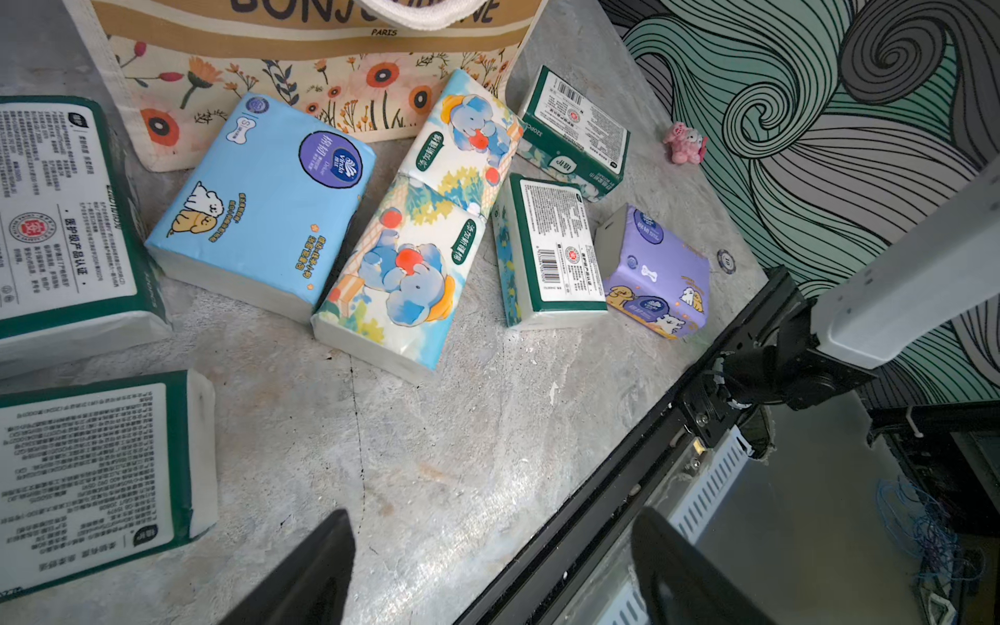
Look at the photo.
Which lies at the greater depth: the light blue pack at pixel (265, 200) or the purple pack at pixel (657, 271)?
purple pack
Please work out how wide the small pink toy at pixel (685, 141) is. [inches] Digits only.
2.8
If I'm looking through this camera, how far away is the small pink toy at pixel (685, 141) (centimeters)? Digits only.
56.5
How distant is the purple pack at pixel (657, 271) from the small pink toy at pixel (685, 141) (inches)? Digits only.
12.0
